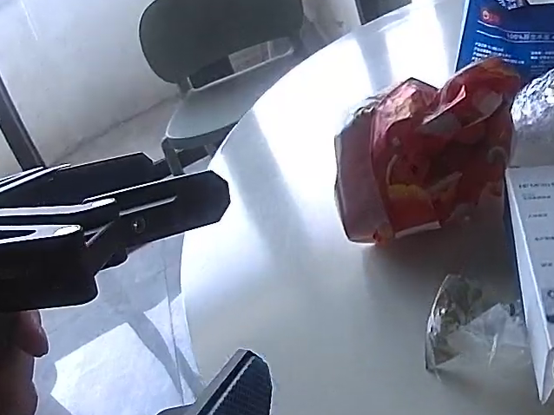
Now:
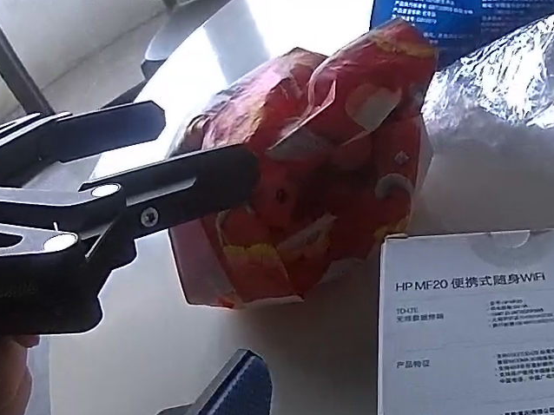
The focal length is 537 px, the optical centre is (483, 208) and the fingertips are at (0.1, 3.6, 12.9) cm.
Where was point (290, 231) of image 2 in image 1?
[431, 182]
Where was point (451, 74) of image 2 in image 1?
[528, 88]
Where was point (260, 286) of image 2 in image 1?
[414, 215]
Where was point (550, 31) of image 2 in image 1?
out of view
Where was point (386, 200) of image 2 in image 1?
[493, 164]
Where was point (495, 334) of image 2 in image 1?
out of view
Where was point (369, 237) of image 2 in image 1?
[480, 188]
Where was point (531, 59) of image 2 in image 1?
out of view
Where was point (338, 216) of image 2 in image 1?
[462, 173]
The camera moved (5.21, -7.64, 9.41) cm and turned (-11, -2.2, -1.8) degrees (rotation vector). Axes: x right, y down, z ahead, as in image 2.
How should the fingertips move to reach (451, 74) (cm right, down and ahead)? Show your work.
Same point in image 1: (528, 88)
Lens distortion: small
With the camera's turn undone = (528, 88) rotated by (11, 2.2, 1.8) degrees = (558, -25)
Disparity in x = 558 - 451 = 107 px
Pixels from centre = 558 - 483 = 75 px
Depth = (focal length * move right - pixels from centre * move ahead) / disparity = (537 * 5.21 - 75 * 9.41) / 107 = (2797.77 - 705.75) / 107 = 2092.02 / 107 = 19.6 cm
Right of the camera = (x - centre x) * depth / focal length = (451 - 483) * 19.6 / 537 = -1.2 cm
Down from the camera = (y - centre y) * depth / focal length = (74 - 208) * 19.6 / 537 = -4.9 cm
From the fingertips = (right, down, depth) - fingertips = (-1.2, -4.9, 19.6) - (0.1, 3.6, 12.9) = (-1.3, -8.5, 6.7) cm
Between the fingers? no
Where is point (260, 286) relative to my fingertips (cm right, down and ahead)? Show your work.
Same point in image 1: (414, 215)
Lens distortion: noticeable, but triangulation still works here
With the camera's turn undone = (414, 215) rotated by (11, 2.2, 1.8) degrees = (435, 109)
Disparity in y = 109 - 286 = -177 px
Pixels from centre = 109 - 208 = -99 px
Depth = (focal length * move down - pixels from centre * move ahead) / disparity = (537 * (-7.64) - (-99) * 9.41) / (-177) = (-4102.68 - (-931.59)) / (-177) = -3171.09 / (-177) = 17.9 cm
Right of the camera ~ -8.0 cm
Down from the camera ~ 2.8 cm
From the fingertips = (right, down, depth) - fingertips = (-8.0, 2.8, 17.9) - (0.1, 3.6, 12.9) = (-8.1, -0.8, 5.0) cm
Between the fingers? no
